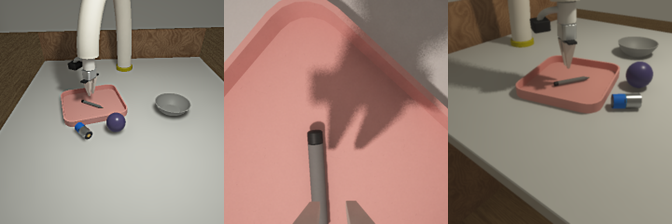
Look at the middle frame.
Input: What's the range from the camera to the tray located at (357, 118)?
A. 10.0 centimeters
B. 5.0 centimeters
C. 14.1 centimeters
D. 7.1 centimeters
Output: C. 14.1 centimeters
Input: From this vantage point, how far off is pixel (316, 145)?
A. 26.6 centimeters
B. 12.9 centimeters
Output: B. 12.9 centimeters
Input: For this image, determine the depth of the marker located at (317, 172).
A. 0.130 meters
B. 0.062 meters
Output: A. 0.130 meters
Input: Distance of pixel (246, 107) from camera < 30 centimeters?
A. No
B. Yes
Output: B. Yes
